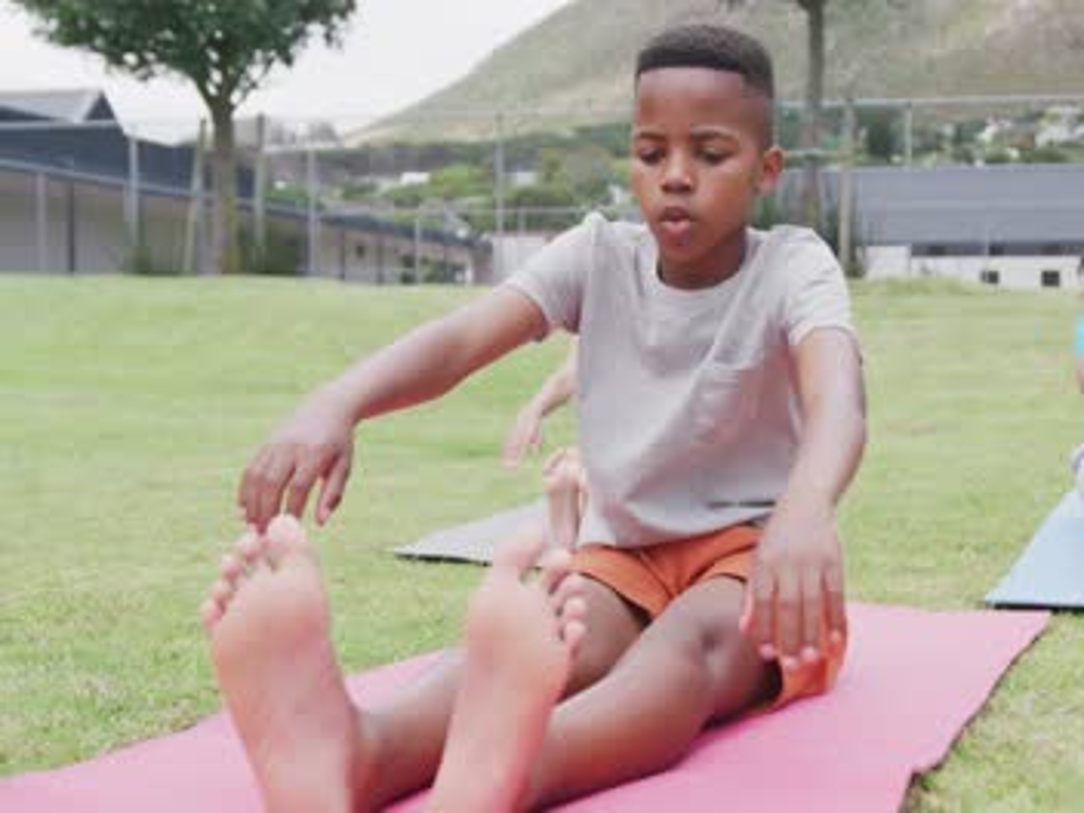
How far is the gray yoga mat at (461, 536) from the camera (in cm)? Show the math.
Opposite edges: (396, 554), (544, 508)
Physical span ≈ 38.3 cm
Span in the image = sqrt((544 - 396)^2 + (554 - 508)^2) = 155 px
Focal length ≈ 1720 px
Distance = focal length * physical span / span in the image = 1720 * 38.3 / 155 = 425.0 cm
